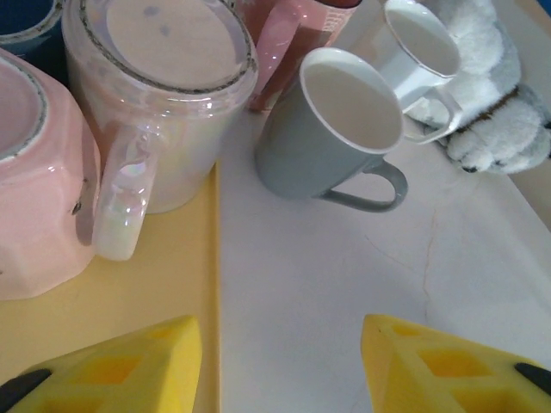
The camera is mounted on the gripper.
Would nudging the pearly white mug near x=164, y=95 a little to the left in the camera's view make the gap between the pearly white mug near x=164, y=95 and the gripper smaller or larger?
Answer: Larger
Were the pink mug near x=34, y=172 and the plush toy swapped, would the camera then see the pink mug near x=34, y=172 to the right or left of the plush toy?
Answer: Right
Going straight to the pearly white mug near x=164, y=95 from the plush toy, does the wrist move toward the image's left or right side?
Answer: Left
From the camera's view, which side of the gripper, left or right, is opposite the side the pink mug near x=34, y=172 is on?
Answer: Right
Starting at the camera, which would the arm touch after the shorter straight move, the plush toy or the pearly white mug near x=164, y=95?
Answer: The pearly white mug
